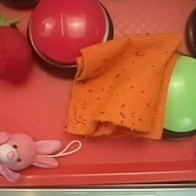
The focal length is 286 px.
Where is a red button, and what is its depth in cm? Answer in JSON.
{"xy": [68, 25], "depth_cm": 25.3}
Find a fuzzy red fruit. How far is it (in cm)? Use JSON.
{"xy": [7, 53], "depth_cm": 24.6}
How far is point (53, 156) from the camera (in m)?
0.28
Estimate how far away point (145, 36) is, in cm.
26.1
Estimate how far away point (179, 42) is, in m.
0.25
